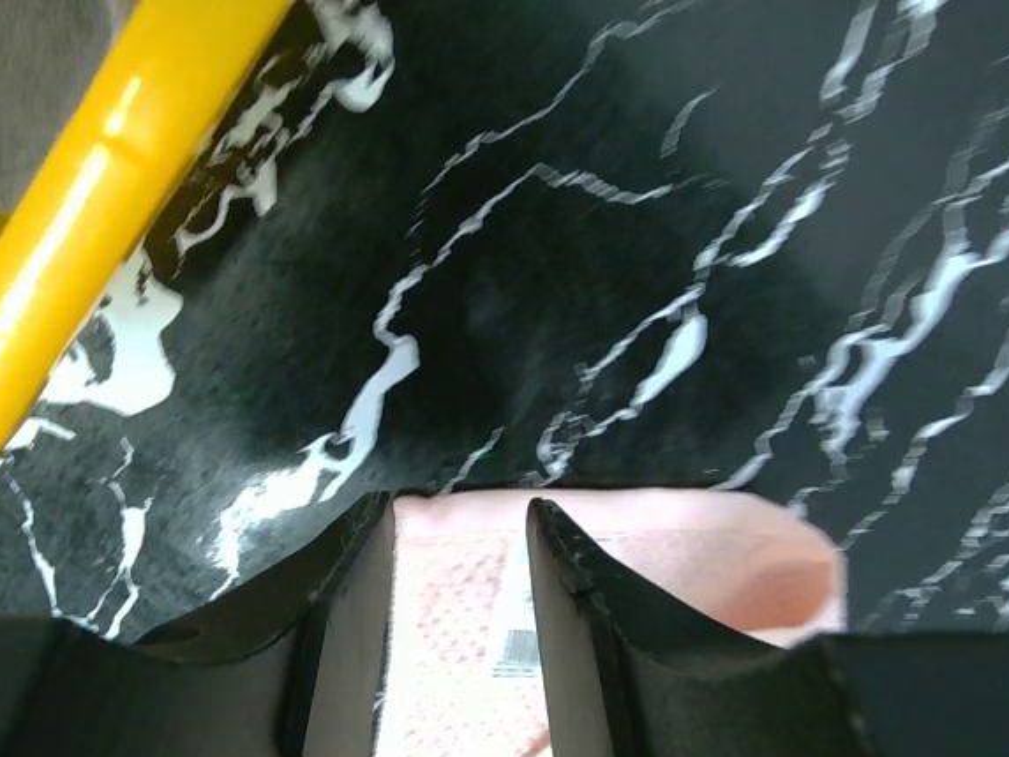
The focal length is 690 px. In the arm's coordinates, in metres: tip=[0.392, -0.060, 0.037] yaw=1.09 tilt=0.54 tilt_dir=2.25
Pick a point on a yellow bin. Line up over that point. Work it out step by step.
Yellow bin: at (0, 290)
Spot straight below the gripper: (436, 468)
Gap right in the image ≈ -0.064 m
Gap up in the image ≈ 0.058 m
Image right, in the arm's axes = (cos(yaw), sin(yaw)) = (cos(1.09), sin(1.09)) = (0.462, 0.887)
Image up, in the arm's axes = (-sin(yaw), cos(yaw)) = (-0.887, 0.462)
Move = gap right × image right + gap up × image up = -0.064 × (0.462, 0.887) + 0.058 × (-0.887, 0.462) = (-0.081, -0.030) m
New position = tip + move = (0.392, -0.060) + (-0.081, -0.030) = (0.311, -0.090) m
Length of the move = √((-0.081)² + (-0.030)²) = 0.086 m
Already lined up (within 0.02 m)? 0.086 ≥ 0.02, so no
